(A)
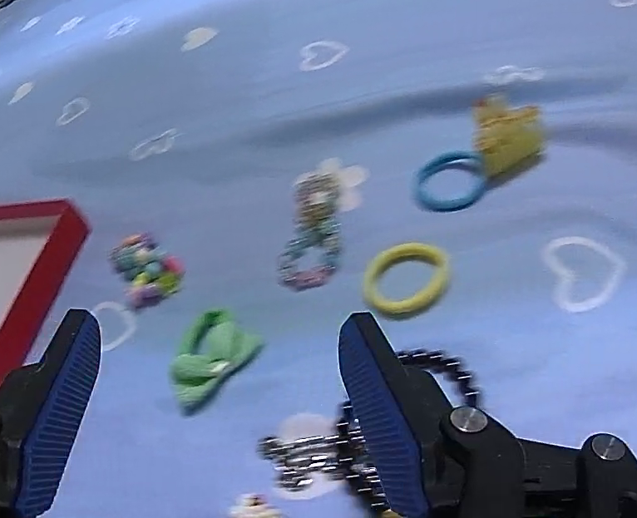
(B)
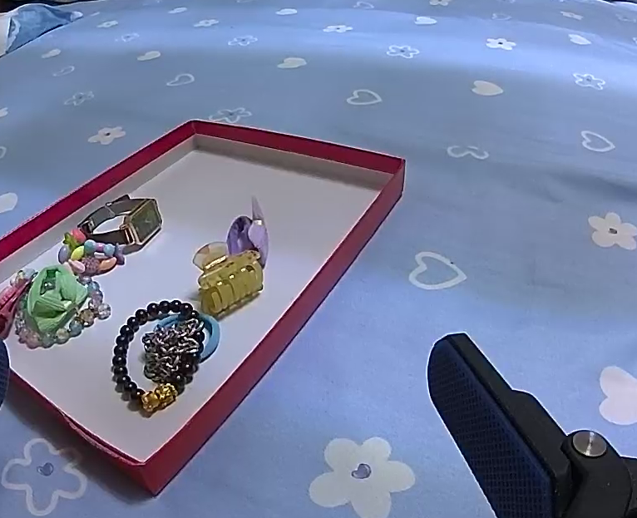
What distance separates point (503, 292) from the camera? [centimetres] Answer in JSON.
{"result_cm": 29.9}
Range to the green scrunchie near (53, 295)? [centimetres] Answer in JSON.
{"result_cm": 29.3}
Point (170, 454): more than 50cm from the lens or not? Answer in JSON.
{"result": false}
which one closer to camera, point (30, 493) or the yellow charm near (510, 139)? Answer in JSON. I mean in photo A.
{"result": "point (30, 493)"}
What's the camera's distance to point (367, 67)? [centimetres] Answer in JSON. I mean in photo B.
{"result_cm": 58.3}
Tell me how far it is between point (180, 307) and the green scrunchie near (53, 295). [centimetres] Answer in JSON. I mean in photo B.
{"result_cm": 8.6}
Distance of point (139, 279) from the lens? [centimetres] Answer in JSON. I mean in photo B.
{"result_cm": 32.1}
